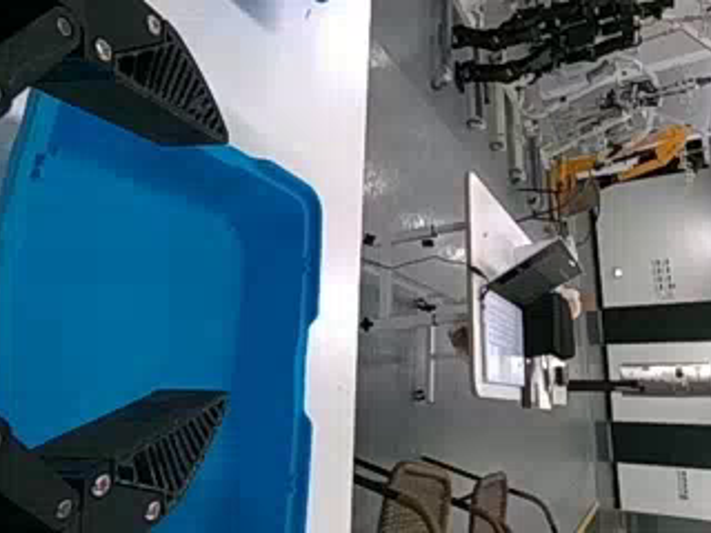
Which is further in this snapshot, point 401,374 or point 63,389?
point 401,374

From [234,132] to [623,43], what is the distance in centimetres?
326.6

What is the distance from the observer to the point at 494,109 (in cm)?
397.0

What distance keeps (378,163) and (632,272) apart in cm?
700.9

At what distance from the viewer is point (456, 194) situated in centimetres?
322.1

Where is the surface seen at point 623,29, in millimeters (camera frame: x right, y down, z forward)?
(1620, -1436, 2758)

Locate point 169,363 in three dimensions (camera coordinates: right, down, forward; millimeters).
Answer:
(-141, 74, 383)

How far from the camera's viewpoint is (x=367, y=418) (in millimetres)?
1988

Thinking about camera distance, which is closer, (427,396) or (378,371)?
(378,371)

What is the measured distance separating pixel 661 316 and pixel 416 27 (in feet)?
22.667

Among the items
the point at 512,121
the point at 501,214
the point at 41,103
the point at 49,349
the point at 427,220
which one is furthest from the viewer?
the point at 512,121

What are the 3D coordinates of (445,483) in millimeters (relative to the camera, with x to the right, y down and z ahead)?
(290, 695, 1524)

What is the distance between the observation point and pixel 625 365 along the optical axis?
25.343 feet

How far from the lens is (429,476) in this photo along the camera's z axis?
1.449m

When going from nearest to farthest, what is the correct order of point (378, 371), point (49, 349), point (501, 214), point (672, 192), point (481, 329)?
point (49, 349) → point (481, 329) → point (501, 214) → point (378, 371) → point (672, 192)

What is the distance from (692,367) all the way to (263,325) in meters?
8.849

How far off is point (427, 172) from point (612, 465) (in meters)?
7.160

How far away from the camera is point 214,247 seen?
0.434m

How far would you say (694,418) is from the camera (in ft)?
23.379

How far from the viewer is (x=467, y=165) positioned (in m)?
3.471

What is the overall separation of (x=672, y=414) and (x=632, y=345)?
121.7 centimetres

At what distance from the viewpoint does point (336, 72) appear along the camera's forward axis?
64.2 cm

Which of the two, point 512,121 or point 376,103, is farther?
point 512,121
